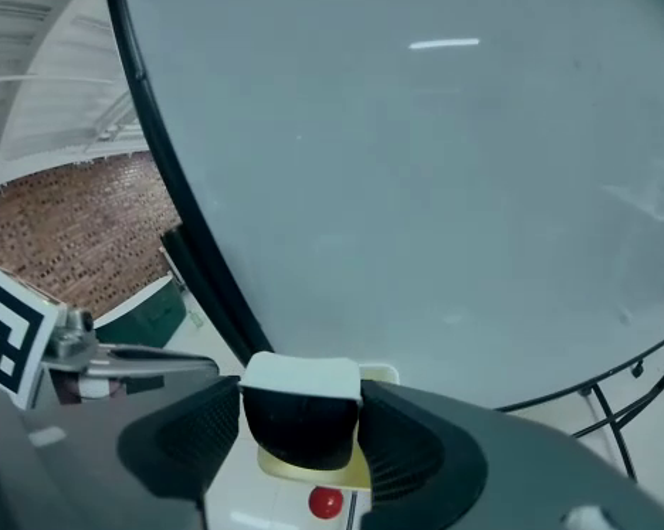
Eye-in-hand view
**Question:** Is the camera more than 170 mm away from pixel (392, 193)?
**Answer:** no

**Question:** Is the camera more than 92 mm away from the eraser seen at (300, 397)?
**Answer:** no

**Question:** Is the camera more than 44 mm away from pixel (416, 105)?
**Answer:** yes

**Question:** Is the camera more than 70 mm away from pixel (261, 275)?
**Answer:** yes

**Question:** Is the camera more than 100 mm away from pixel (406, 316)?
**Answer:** yes

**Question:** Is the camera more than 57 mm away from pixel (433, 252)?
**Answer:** yes

